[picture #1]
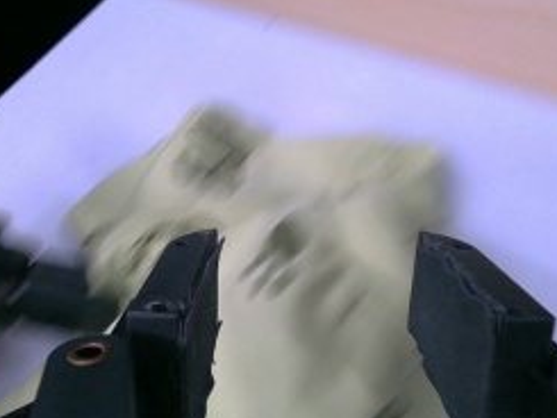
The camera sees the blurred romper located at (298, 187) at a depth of 8.8 inches.
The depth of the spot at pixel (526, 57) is 10.3 inches.
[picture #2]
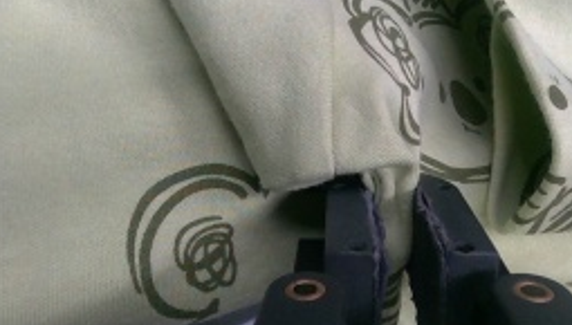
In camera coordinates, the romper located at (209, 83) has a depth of 3.9 inches.
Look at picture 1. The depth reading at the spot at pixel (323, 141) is 9.4 inches.
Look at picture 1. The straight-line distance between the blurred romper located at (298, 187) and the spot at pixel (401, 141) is 2.0 inches.
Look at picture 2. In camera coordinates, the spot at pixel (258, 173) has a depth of 3.6 inches.
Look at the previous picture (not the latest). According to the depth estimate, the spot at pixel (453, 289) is 3.3 inches from the camera.
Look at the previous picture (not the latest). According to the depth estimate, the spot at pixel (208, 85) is 12.5 inches from the camera.
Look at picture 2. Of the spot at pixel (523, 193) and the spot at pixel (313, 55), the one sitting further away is the spot at pixel (523, 193).
